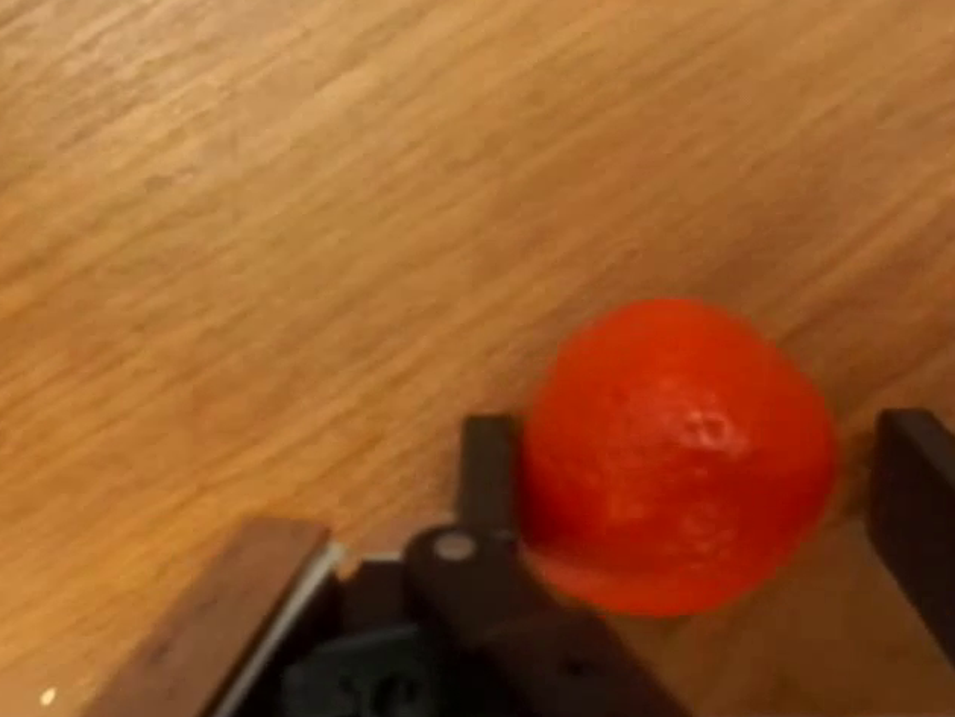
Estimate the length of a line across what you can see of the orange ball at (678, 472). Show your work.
Real size ≈ 4.6 cm
Edges: (678, 300), (678, 615)
Size in the image = 615 - 300 = 315 px
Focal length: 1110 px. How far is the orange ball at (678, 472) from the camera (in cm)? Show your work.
Depth = focal length * real size / size in the image = 1110 * 4.6 / 315 = 16.2 cm
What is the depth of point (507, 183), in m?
0.176
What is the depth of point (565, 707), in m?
0.090
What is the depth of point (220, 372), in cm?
18.2
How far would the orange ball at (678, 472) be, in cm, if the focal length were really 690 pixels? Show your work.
Depth = focal length * real size / size in the image = 690 * 4.6 / 315 = 10.1 cm
